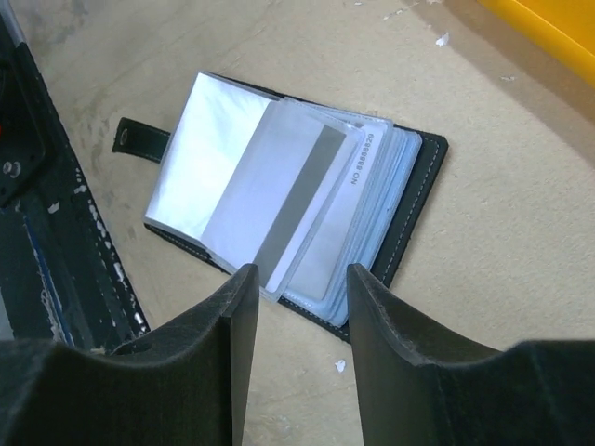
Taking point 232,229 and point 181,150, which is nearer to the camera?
point 232,229

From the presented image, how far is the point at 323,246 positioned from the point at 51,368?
0.164 metres

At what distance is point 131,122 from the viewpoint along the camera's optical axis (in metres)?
0.269

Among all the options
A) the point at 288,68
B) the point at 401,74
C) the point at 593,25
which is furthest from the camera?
the point at 288,68

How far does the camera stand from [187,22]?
27.3 cm

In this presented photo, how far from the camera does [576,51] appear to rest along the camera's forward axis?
138 mm

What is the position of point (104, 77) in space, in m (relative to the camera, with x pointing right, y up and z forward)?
(-0.144, 0.109, 0.305)

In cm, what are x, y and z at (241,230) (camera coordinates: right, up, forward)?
(-3.0, -0.4, 21.7)

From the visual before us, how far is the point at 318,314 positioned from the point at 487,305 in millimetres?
75

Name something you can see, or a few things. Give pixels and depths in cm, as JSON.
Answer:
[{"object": "thin pale grey credit card", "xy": [299, 201], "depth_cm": 20.5}]

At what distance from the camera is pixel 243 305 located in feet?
0.351

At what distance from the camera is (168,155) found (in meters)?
0.250

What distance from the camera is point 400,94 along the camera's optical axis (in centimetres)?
19.9

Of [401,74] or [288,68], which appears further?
[288,68]

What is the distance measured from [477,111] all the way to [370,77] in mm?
56

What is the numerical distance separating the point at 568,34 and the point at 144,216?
0.233m

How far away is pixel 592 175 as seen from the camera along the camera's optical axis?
0.158m

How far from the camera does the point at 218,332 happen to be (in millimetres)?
85
